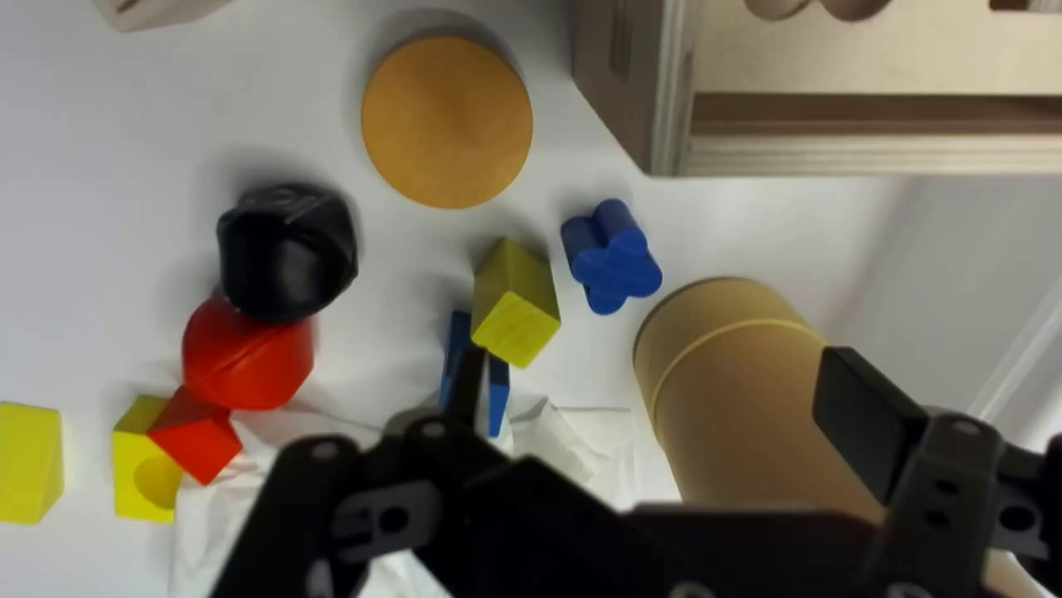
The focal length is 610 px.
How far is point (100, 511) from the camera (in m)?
0.362
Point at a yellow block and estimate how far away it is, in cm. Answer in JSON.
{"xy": [517, 303], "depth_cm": 24.8}
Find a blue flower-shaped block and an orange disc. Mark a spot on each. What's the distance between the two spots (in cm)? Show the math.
Blue flower-shaped block: at (612, 262), depth: about 26.7 cm
Orange disc: at (447, 122), depth: about 25.0 cm
Difference in the image plane: about 9.0 cm
Depth difference = 26.7 - 25.0 = 1.7 cm
Total distance = sqrt(difference in the image plane^2 + depth difference^2) = sqrt(9.0^2 + 1.7^2) = 9.2 cm
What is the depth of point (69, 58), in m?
0.245
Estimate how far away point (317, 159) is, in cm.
27.2
